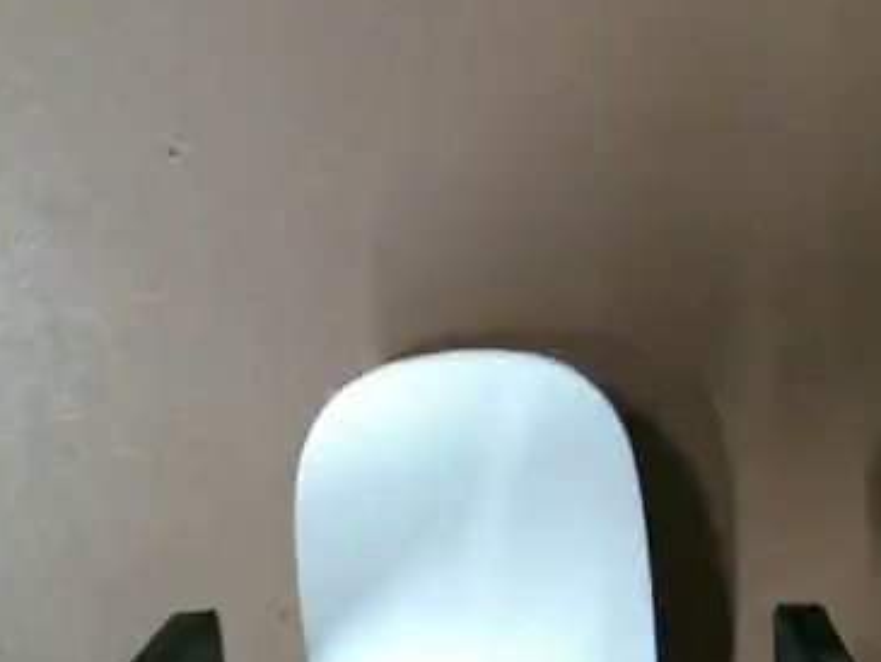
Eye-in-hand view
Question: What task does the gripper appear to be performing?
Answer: Approaching a white object

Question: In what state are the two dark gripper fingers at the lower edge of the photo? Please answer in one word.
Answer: Open

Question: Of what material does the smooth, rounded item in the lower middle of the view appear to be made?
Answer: Smooth material, possibly plastic

Question: Would you say the spot @ (476, 590) is less than 2 cm from the gripper's fingertips?
Answer: Yes.

